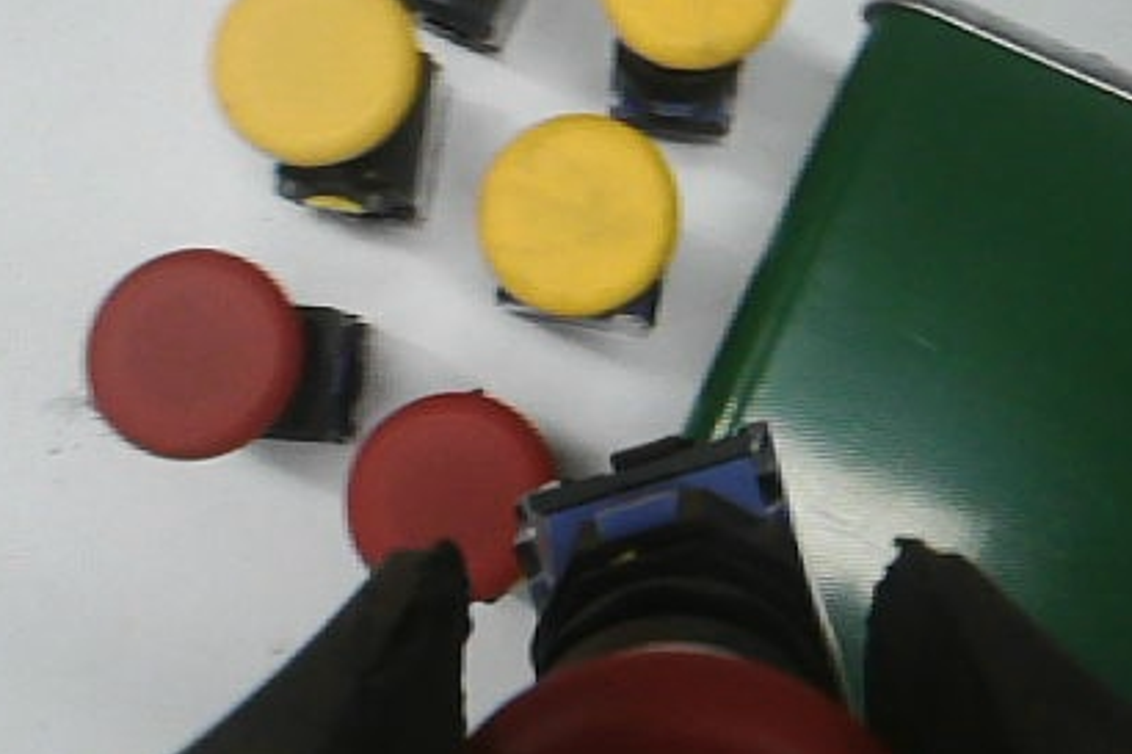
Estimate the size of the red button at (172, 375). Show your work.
Actual span ~ 3.7 cm
Opposite edges: (118, 430), (269, 280)
Span in the image = sqrt((269 - 118)**2 + (430 - 280)**2) = 213 px
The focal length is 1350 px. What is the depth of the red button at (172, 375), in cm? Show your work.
Distance from the camera = focal length * actual span / span in the image = 1350 * 3.7 / 213 = 23.5 cm
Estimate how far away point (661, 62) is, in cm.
26.0
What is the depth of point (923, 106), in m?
0.260
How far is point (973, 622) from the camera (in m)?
0.107
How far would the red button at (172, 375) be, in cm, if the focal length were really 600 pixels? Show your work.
Distance from the camera = focal length * actual span / span in the image = 600 * 3.7 / 213 = 10.4 cm
